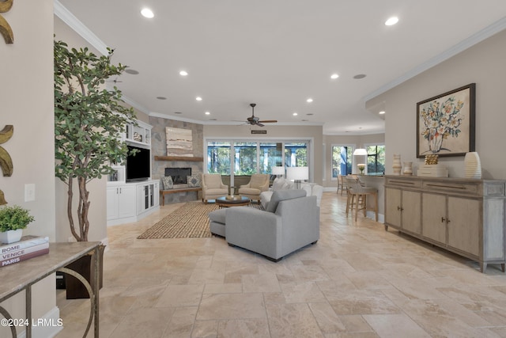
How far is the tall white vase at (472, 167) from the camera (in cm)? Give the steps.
Edges: (472, 151), (473, 178)
Physical size ≈ 32.1 cm
Apparent size = sqrt((473 - 472)^2 + (178 - 151)^2) = 27 px
Focal length ≈ 230 px
Depth = focal length * physical size / apparent size = 230 * 32.1 / 27 = 273.4 cm
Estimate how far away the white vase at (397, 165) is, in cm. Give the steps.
Edges: (397, 154), (396, 175)
Physical size ≈ 38.3 cm
Apparent size = sqrt((397 - 396)^2 + (175 - 154)^2) = 21 px
Depth = focal length * physical size / apparent size = 230 * 38.3 / 21 = 419.5 cm
